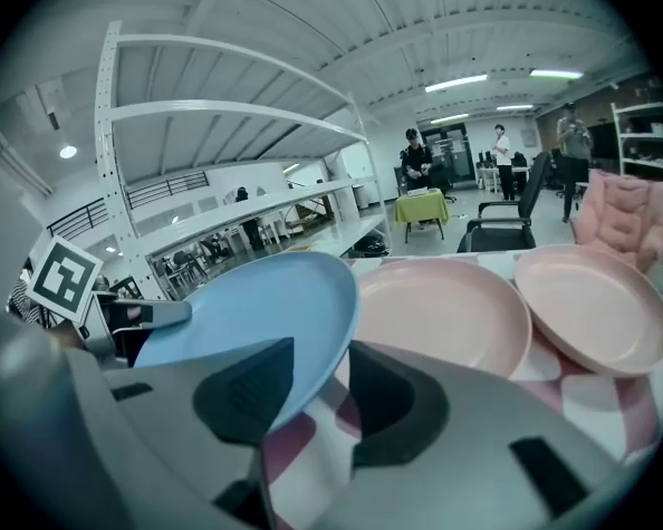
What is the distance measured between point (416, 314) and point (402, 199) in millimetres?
2346

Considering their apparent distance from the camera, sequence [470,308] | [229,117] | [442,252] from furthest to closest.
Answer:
[442,252], [229,117], [470,308]

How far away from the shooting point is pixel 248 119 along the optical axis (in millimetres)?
587

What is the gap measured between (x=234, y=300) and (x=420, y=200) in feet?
7.996

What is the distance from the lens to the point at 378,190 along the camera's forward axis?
5.599 feet

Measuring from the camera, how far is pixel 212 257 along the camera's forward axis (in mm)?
4258

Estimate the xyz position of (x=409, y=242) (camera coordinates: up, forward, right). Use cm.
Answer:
(32.4, 235.7, 114.4)

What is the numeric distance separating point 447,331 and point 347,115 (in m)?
4.847

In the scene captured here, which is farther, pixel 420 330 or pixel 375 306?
pixel 375 306

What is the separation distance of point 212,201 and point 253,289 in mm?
6849

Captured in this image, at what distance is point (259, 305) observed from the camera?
0.163 m

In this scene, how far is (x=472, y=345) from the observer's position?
0.485 ft

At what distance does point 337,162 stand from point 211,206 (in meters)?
5.543

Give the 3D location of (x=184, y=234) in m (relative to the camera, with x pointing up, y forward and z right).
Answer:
(0.083, 0.374, -0.410)

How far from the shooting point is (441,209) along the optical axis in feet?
6.280

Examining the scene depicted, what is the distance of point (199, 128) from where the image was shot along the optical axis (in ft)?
1.553

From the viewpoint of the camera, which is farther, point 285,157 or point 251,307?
point 285,157

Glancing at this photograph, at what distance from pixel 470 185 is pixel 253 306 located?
6797 millimetres

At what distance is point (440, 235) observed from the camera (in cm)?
224.5

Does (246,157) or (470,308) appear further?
(246,157)

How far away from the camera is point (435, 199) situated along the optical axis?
191.4 centimetres

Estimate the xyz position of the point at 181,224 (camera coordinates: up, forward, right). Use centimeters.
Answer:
(11.0, 36.4, -41.7)

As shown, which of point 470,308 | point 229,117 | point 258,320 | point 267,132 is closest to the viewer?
point 258,320
